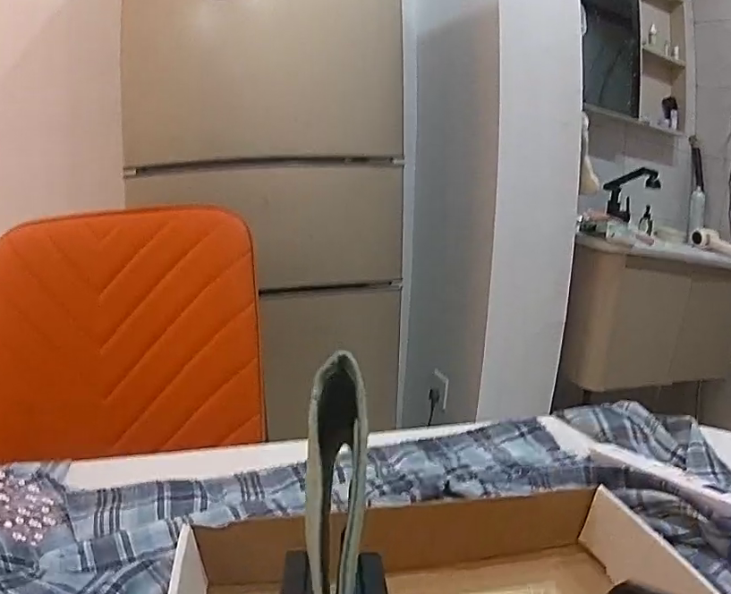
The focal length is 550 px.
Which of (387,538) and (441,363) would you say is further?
(441,363)

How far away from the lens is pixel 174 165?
91.3cm

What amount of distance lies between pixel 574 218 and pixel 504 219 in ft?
0.684

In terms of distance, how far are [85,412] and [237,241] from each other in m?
0.254

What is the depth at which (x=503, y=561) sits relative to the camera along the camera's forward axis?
0.280 m

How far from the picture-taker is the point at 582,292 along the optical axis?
140.1 cm

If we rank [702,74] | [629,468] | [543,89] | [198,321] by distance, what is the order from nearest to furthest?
[629,468], [198,321], [543,89], [702,74]

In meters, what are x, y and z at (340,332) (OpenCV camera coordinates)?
(-0.049, 0.069, 1.078)

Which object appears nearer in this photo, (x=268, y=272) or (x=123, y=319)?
(x=123, y=319)

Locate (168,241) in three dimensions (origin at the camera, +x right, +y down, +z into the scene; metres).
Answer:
(-0.203, -0.065, 0.551)

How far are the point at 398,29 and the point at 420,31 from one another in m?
0.582

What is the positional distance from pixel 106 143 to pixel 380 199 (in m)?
0.781

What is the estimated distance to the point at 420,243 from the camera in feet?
5.251

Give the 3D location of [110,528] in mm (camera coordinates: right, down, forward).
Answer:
(-154, 134, 284)

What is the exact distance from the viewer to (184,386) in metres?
0.539

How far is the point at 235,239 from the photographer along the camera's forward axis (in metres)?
0.552

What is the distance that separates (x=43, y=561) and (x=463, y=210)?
124.1 cm

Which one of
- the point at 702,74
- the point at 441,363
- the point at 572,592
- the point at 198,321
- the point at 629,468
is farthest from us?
the point at 702,74

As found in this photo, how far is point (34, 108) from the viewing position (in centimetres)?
121.6

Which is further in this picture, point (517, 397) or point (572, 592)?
point (517, 397)

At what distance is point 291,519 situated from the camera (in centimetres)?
25.5

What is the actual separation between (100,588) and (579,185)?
4.303 ft

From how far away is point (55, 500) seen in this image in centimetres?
30.0
